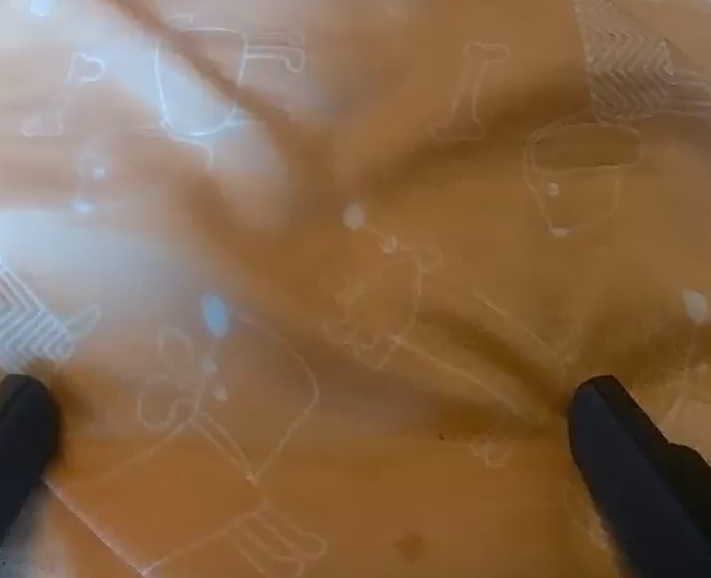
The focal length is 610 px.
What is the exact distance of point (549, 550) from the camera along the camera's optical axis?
0.090 meters

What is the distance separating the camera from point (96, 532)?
90 millimetres

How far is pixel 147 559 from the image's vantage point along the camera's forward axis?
0.089 m

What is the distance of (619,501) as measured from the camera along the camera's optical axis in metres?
0.085

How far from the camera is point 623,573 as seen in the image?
88 millimetres

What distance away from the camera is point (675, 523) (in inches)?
2.72

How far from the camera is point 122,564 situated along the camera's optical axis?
8.8 cm

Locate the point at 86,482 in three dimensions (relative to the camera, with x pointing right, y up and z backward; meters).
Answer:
(-0.045, -0.034, -0.094)

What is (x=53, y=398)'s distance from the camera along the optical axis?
0.316 ft

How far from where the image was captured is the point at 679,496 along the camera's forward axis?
0.071 meters
